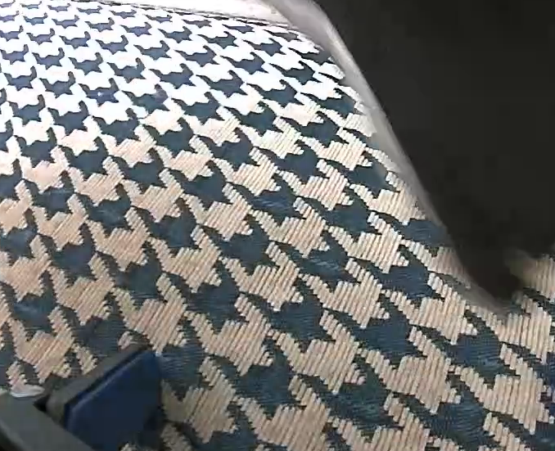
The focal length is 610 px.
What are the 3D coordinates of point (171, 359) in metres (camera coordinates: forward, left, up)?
(0.161, 0.029, -0.036)

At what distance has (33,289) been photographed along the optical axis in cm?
18.2

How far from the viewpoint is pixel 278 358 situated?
15.9cm

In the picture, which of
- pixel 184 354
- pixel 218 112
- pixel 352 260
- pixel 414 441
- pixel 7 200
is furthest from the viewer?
pixel 218 112

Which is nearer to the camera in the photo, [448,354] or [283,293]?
[448,354]

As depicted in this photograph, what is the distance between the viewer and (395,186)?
21.0 centimetres

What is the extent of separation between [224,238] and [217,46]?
142mm

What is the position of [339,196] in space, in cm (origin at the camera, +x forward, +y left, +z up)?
(20.7, -2.1, 1.0)

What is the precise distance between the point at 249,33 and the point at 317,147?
117mm

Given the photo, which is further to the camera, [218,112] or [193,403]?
[218,112]

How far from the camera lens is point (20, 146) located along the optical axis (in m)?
0.237

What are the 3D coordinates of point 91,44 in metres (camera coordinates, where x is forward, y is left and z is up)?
(0.305, 0.101, 0.094)

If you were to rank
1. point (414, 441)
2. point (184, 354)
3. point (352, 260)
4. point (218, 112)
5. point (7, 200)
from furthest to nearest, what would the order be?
point (218, 112), point (7, 200), point (352, 260), point (184, 354), point (414, 441)

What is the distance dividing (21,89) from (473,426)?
9.65 inches

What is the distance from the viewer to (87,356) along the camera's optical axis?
16.4cm

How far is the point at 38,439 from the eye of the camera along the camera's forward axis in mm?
79

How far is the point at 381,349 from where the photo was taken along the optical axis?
0.159 m

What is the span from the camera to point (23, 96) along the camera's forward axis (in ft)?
0.875

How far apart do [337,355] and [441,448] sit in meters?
0.038

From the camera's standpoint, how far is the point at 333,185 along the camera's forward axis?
21.1cm

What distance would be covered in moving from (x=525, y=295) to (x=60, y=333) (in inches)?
5.39

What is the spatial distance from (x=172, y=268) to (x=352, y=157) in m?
0.080
